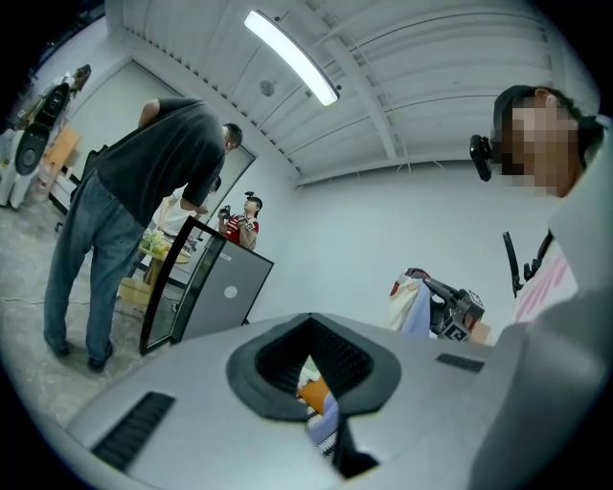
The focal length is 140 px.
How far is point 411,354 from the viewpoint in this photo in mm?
55

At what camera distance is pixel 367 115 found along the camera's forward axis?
4.653ft

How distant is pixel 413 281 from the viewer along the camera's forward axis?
332 millimetres

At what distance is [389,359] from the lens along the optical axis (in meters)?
0.06

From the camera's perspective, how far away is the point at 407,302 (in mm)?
301
